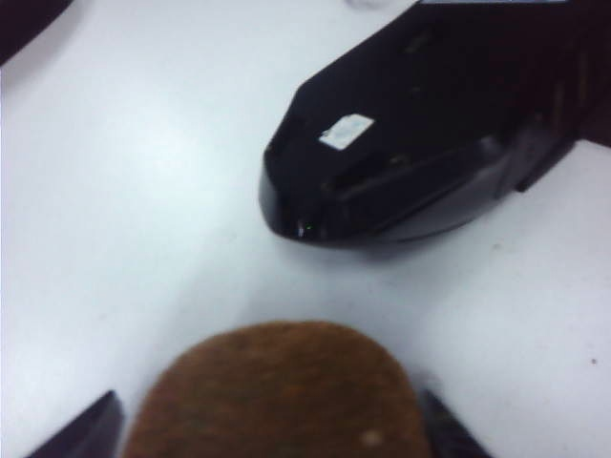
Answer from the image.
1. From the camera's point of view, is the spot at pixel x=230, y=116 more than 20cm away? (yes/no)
No
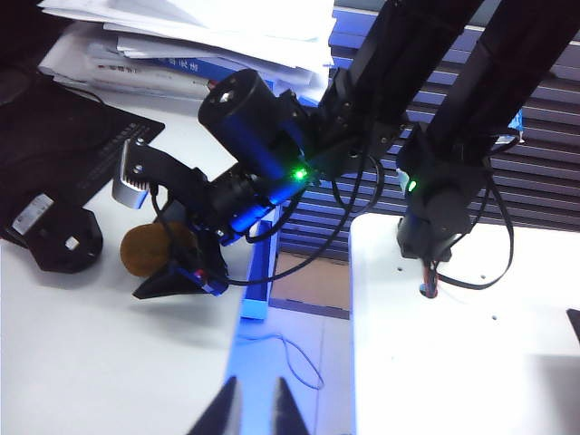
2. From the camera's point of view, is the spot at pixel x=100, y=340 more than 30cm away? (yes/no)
Yes
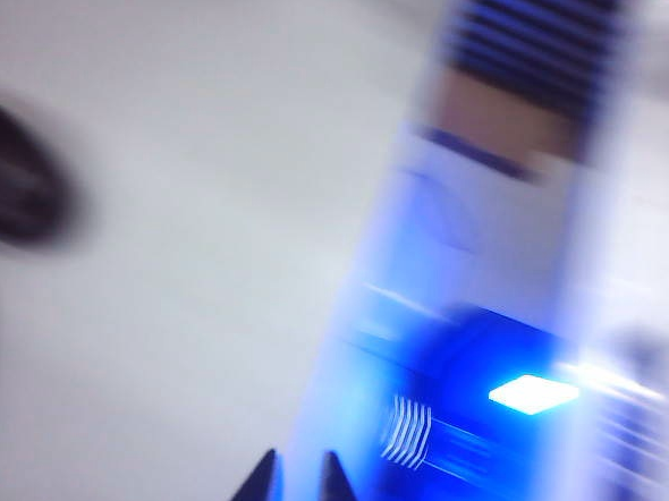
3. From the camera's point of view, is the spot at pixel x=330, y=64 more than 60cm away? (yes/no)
No
